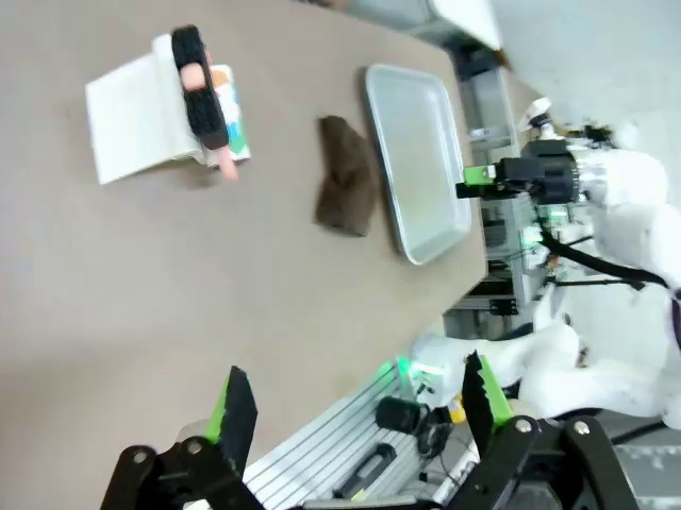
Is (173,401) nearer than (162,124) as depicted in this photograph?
No

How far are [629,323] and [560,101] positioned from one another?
2170 mm

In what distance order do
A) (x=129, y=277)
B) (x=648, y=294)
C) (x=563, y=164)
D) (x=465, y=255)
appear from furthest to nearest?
(x=648, y=294)
(x=465, y=255)
(x=563, y=164)
(x=129, y=277)

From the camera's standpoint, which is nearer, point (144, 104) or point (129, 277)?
point (144, 104)

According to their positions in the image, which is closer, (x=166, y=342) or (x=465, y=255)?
(x=166, y=342)

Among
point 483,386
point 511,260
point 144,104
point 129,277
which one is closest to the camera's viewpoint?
point 483,386

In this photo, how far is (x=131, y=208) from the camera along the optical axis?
1.069 feet

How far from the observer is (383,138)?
0.595 m

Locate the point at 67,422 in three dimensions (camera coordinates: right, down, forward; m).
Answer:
(-0.254, 0.134, 0.265)

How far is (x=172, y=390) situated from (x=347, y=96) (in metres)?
0.490

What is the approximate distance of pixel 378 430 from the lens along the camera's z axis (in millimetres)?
845

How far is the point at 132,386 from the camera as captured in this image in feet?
1.051

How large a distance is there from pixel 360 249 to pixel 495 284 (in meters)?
1.761

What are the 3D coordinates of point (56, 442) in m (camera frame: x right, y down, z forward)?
(-0.264, 0.152, 0.254)

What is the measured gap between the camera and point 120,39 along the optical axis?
0.972 ft

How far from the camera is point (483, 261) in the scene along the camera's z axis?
97.6 centimetres

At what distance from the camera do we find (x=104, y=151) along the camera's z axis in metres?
0.292

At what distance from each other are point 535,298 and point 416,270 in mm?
1641

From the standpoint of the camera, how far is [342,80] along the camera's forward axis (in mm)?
559

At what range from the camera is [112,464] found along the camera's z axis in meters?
0.293

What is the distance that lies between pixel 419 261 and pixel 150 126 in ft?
1.634

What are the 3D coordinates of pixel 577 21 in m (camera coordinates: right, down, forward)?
(2.077, -2.296, 2.486)

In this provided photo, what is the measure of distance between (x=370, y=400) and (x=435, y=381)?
0.183 meters
